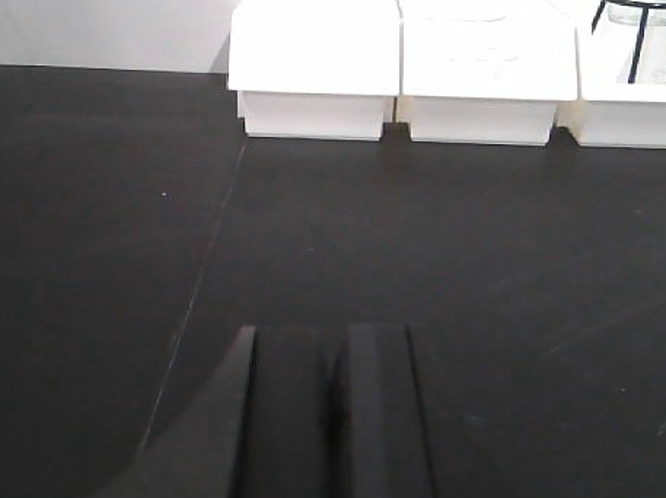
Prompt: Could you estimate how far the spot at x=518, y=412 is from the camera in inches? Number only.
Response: 14.3

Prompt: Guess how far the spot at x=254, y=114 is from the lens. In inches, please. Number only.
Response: 25.9

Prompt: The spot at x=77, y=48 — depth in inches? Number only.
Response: 32.7

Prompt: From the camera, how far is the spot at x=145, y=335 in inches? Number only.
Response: 16.0

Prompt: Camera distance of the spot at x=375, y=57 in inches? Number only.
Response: 24.9

